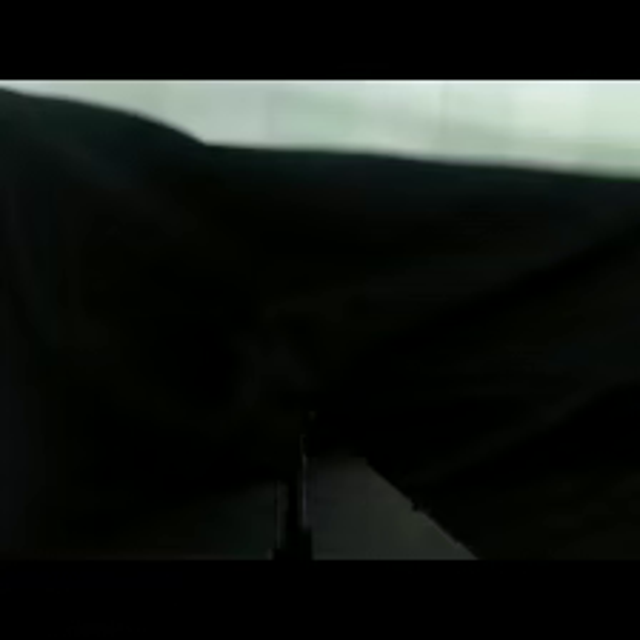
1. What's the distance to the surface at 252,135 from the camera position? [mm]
257 mm.
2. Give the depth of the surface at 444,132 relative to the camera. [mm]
291 mm.
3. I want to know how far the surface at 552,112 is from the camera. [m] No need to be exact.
0.32 m.
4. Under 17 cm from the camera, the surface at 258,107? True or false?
False.
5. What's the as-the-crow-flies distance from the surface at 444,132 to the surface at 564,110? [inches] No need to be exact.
3 in.
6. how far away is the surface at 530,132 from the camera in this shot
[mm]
315 mm.
